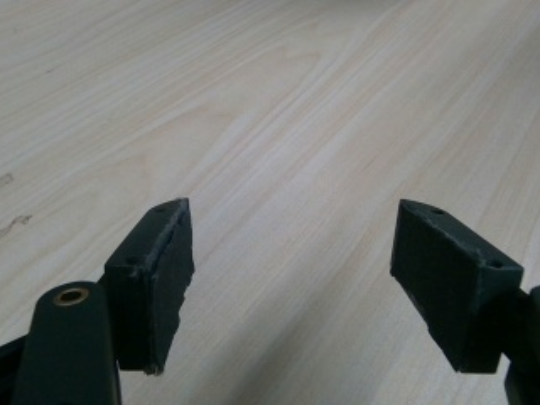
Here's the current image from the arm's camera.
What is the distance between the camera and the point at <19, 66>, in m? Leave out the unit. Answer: 0.214
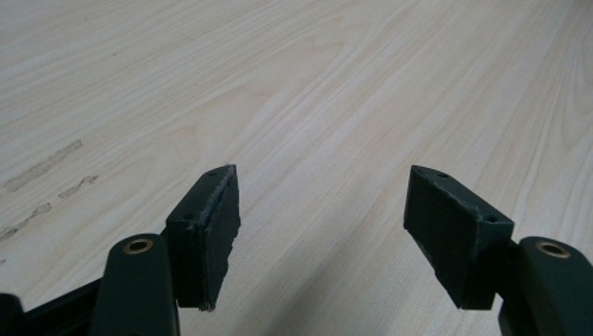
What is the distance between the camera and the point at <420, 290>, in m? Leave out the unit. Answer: 0.138
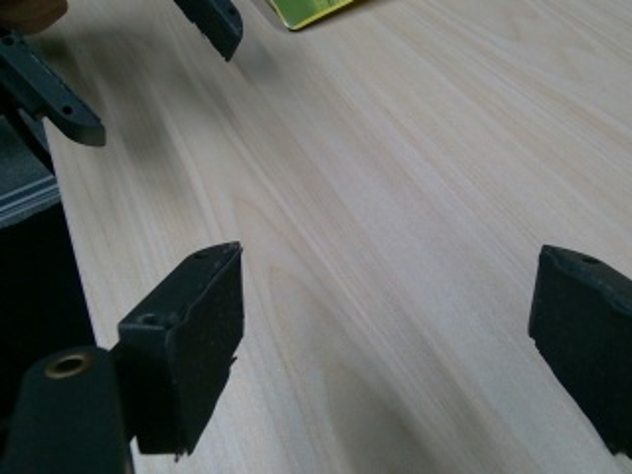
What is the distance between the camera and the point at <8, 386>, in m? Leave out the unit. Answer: 0.266
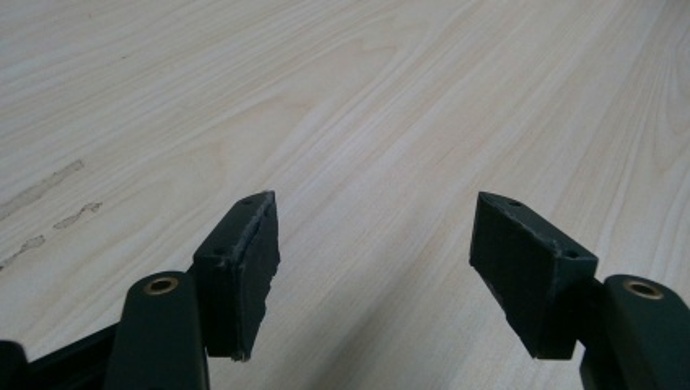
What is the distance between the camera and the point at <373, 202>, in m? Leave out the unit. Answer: 0.165
